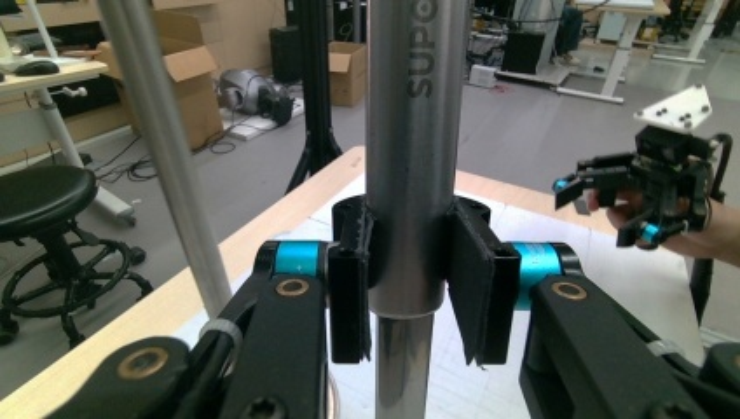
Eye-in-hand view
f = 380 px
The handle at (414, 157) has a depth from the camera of 8.5 cm.
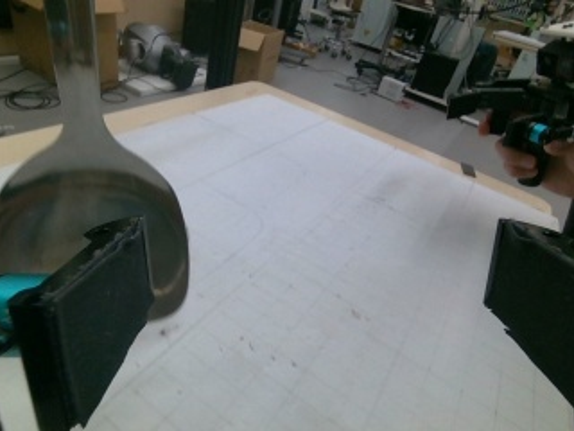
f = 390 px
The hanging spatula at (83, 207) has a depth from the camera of 18.7 cm.
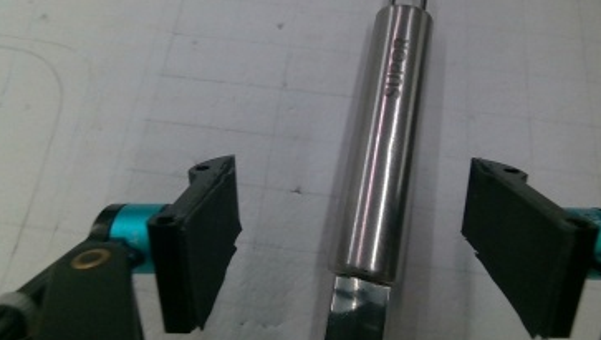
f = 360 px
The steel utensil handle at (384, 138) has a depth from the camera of 11.8 cm.
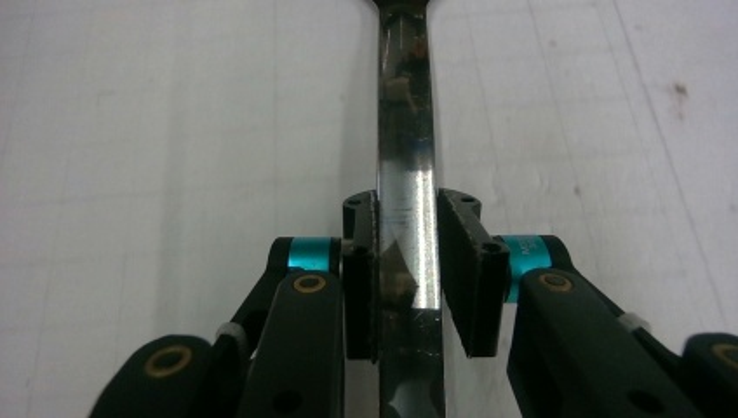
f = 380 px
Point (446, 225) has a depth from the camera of 8.8 cm.
